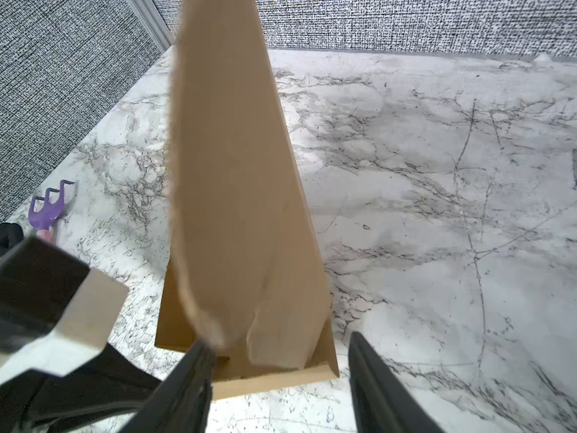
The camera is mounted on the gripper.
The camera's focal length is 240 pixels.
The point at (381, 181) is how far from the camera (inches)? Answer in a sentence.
The distance from the camera to the point at (381, 181) is 11.6 inches.
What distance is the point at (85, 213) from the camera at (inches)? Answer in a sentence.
The camera is separated from the point at (85, 213) by 16.7 inches.
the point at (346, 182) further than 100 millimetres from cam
yes
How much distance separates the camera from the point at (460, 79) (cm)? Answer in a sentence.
The point at (460, 79) has a depth from the camera of 32.6 centimetres.
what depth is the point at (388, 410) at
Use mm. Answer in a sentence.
The point at (388, 410) is at a depth of 65 millimetres.
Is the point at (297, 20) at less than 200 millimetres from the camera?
no
